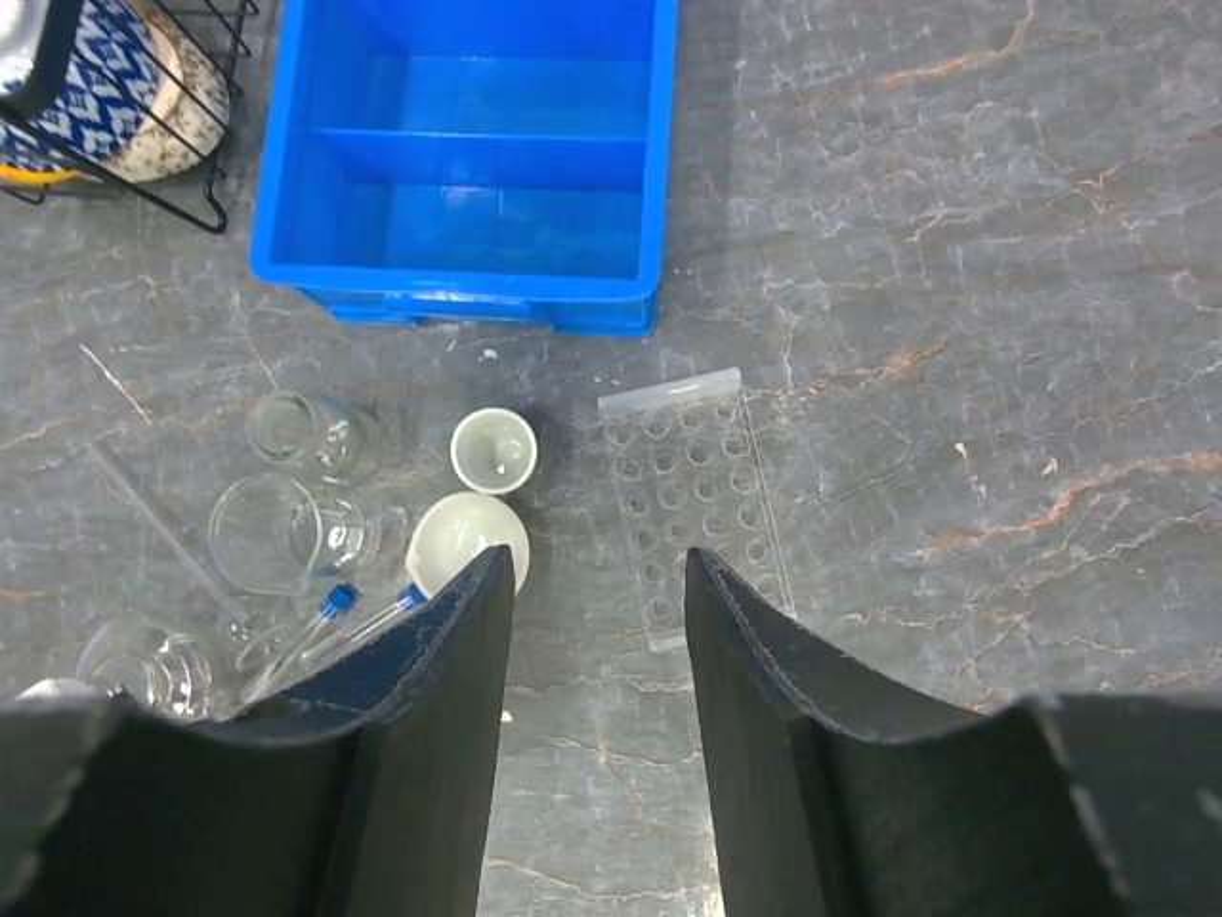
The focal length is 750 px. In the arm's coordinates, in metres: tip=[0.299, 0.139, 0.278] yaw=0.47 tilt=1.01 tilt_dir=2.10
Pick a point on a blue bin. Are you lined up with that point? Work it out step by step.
Blue bin: pixel (468, 151)
Going straight down, the gripper lands at: (649, 567)
Offset right in the image ≈ -0.090 m
Offset up in the image ≈ 0.220 m
Image right, in the arm's axes = (cos(yaw), sin(yaw)) = (cos(0.47), sin(0.47)) = (0.892, 0.453)
Image up, in the arm's axes = (-sin(yaw), cos(yaw)) = (-0.453, 0.892)
Move = offset right × image right + offset up × image up = -0.090 × (0.892, 0.453) + 0.220 × (-0.453, 0.892) = (-0.180, 0.155) m
Goal = tip + move = (0.299, 0.139) + (-0.180, 0.155) = (0.119, 0.294) m
Length of the move = √((-0.180)² + 0.155²) = 0.238 m
Lined up (within 0.02 m)? 0.238 ≥ 0.02, so no
